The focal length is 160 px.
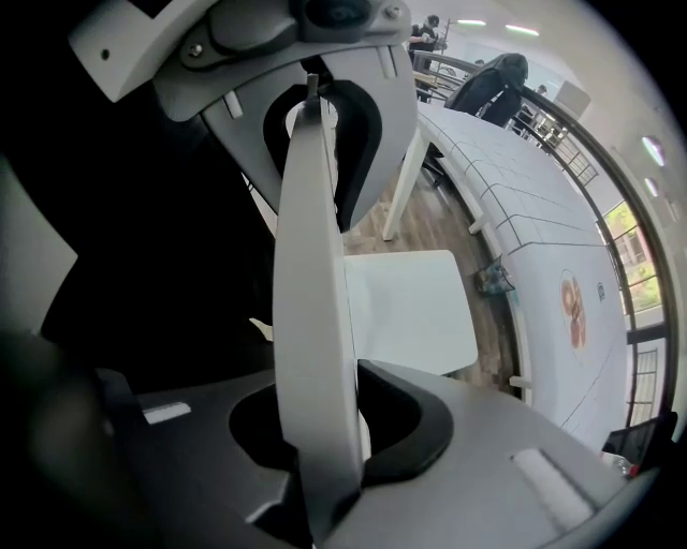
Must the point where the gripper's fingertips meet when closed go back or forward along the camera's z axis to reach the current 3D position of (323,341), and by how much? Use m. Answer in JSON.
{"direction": "back", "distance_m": 0.060}

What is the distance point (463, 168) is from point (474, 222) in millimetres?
978

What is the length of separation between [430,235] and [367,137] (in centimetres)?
111.8

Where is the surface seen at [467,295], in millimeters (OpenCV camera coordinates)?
(769, 112, 863)

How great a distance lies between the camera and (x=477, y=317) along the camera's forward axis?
815mm

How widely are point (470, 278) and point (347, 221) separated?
1.137 meters

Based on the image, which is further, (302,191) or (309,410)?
(302,191)

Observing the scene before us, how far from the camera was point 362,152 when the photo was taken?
0.071m

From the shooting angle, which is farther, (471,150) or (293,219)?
(471,150)

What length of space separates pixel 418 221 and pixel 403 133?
3.716 ft

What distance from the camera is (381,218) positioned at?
1.048 metres

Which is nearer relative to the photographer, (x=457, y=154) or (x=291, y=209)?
(x=291, y=209)

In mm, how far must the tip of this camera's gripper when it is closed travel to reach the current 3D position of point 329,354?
69

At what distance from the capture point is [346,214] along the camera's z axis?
0.102 metres

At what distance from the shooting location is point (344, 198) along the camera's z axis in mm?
93

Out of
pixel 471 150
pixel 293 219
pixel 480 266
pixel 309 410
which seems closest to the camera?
pixel 309 410

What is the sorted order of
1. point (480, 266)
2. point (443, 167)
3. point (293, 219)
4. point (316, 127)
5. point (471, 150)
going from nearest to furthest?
point (293, 219) < point (316, 127) < point (471, 150) < point (480, 266) < point (443, 167)

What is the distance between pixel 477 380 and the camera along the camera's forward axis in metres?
0.694

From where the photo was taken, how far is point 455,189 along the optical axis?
1.142 metres

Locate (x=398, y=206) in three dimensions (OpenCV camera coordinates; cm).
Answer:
(26.0, -33.4, 70.5)

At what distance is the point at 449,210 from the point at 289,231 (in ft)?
4.581

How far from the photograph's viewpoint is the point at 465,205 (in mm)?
1075

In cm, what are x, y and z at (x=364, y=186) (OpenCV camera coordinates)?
(1.2, -5.3, 8.6)

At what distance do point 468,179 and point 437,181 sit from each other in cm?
121.6

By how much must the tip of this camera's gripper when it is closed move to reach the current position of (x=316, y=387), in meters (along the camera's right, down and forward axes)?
(-0.001, -0.021, -0.065)

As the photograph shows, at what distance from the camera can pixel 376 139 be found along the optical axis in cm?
6.5
